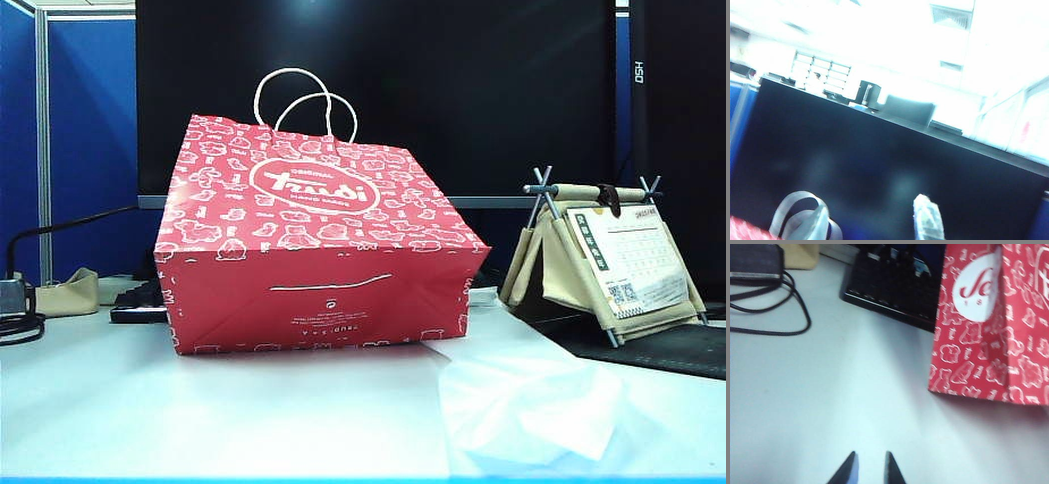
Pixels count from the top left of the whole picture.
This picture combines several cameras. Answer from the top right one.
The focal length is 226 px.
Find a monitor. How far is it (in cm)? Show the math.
Position in the image: (889, 169)
Edge pixels: (740, 146), (1028, 232)
Apparent size = sqrt((1028 - 740)**2 + (232 - 146)**2) = 301 px
Actual size ~ 59.6 cm
Depth = focal length * actual size / apparent size = 226 * 59.6 / 301 = 44.7 cm
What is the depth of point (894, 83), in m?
6.319
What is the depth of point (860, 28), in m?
5.156
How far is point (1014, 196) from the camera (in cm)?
42.4
